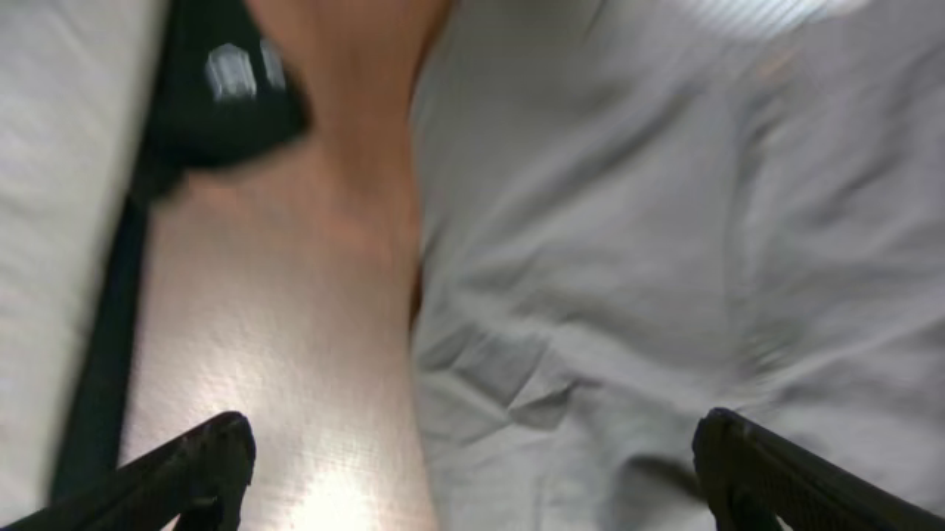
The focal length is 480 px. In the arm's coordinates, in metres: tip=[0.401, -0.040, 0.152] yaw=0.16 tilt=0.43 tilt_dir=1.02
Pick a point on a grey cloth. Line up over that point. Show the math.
Grey cloth: pixel (684, 174)
Going straight down, the gripper lands at: (384, 289)
Gap right in the image ≈ 0.181 m
Gap up in the image ≈ 0.063 m
Image right, in the arm's axes = (cos(yaw), sin(yaw)) = (cos(0.16), sin(0.16)) = (0.987, 0.159)
Image up, in the arm's axes = (-sin(yaw), cos(yaw)) = (-0.159, 0.987)
Move = gap right * image right + gap up * image up = 0.181 * (0.987, 0.159) + 0.063 * (-0.159, 0.987) = (0.169, 0.091) m
New position = tip + move = (0.401, -0.040) + (0.169, 0.091) = (0.570, 0.051) m
Distance to move = sqrt(0.169^2 + 0.091^2) = 0.192 m
Already lined up (within 0.02 m)? 0.192 >= 0.02, so no
